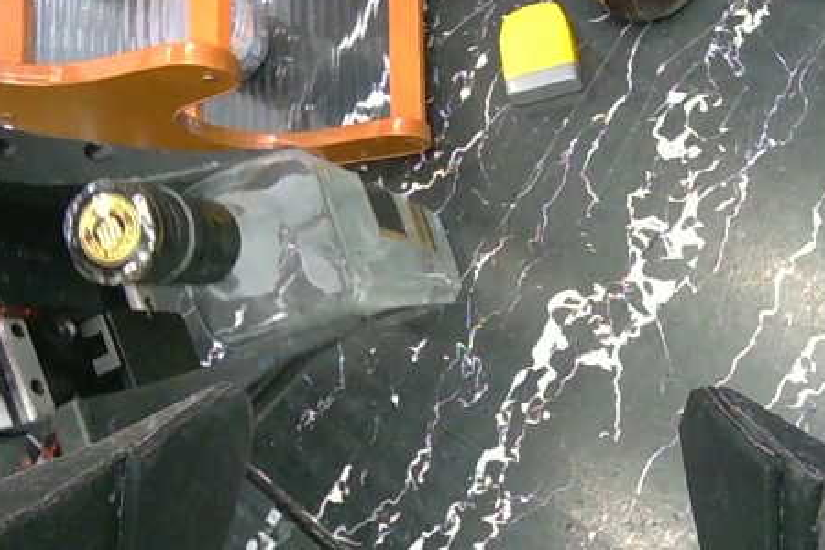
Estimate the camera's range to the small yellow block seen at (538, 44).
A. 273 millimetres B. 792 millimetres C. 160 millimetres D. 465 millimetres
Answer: D
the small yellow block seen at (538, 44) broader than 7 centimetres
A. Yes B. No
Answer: B
